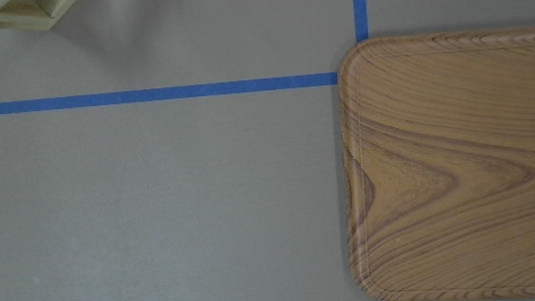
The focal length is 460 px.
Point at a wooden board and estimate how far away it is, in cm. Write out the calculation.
Location: (471, 127)
Edges: (468, 33), (480, 297)
Apparent size = √((480 - 468)² + (297 - 33)²) = 264 px
Real size ≈ 21.3 cm
Depth = focal length × real size / apparent size = 460 × 21.3 / 264 = 37.1 cm
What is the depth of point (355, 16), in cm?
36.8
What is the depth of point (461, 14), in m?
0.361
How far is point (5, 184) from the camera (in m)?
0.408
